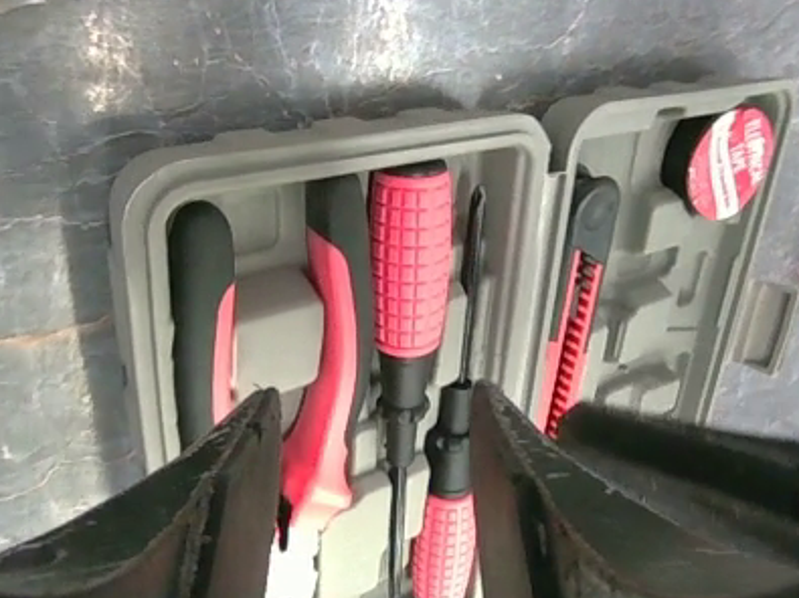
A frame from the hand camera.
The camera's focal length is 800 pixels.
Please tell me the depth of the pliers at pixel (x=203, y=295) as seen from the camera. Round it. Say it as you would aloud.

eighteen centimetres

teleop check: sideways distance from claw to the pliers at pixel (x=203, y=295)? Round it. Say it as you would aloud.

left four centimetres

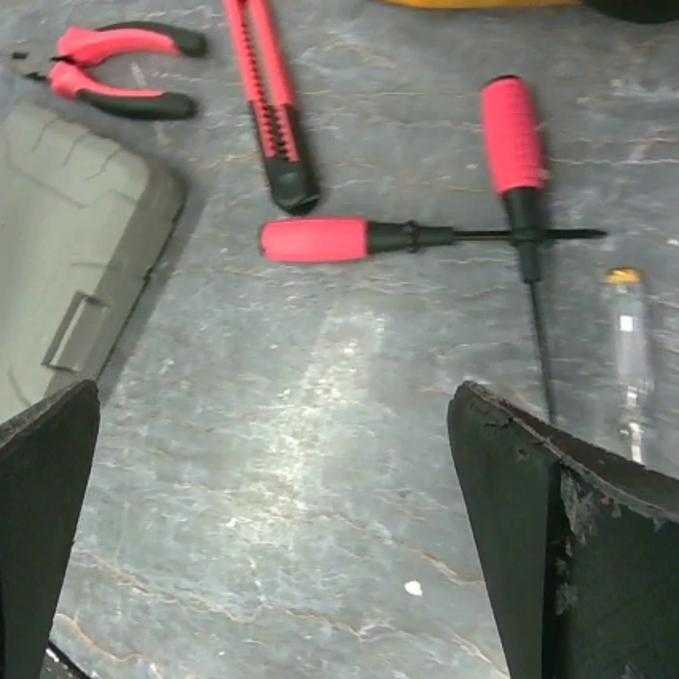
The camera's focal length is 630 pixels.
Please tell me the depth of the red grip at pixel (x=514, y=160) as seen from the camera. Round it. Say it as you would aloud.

twenty-eight centimetres

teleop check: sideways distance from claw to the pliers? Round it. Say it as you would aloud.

left thirteen centimetres

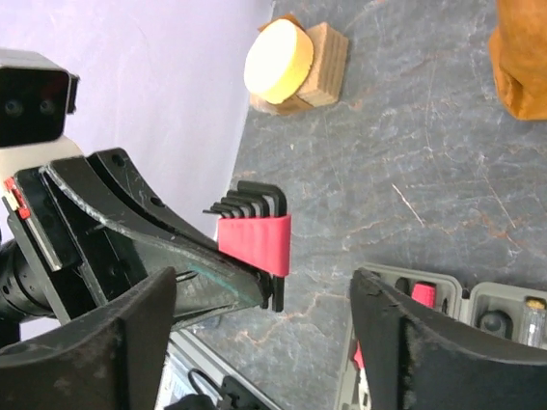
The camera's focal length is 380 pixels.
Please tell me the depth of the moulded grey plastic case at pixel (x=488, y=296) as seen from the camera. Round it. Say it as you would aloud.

thirty-five centimetres

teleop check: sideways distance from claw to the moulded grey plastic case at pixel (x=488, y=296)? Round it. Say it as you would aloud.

right twenty-one centimetres

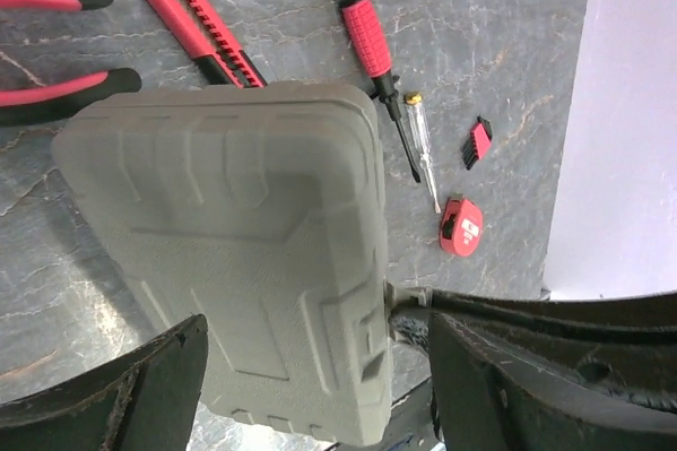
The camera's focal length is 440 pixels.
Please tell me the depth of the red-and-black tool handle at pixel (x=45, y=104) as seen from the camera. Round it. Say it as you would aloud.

nineteen centimetres

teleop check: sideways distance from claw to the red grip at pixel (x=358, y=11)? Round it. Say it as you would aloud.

right three centimetres

